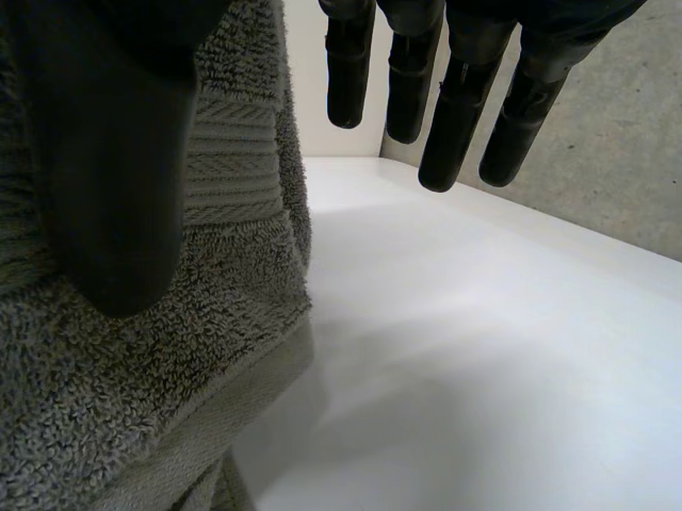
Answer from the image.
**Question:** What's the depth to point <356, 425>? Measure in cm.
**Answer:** Roughly 18.9 cm.

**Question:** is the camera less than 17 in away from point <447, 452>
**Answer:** yes

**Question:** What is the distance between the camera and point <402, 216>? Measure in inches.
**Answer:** Depth: 19.7 in.

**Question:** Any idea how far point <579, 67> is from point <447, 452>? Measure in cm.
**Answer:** Around 57.9 cm.

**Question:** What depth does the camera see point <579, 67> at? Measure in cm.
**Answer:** It's roughly 56.1 cm from the lens.

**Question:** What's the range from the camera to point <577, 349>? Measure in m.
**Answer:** About 0.280 m.

